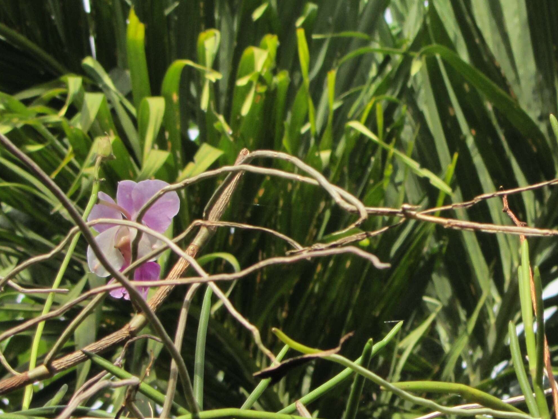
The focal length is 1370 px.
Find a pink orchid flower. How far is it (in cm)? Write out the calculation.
Location: (128, 235)
Endpoints: (109, 292), (149, 179)
Apparent size = sqrt((149 - 109)^2 + (292 - 179)^2) = 120 px
Physical size ≈ 6.9 cm
Distance = focal length * physical size / apparent size = 1370 * 6.9 / 120 = 78.8 cm
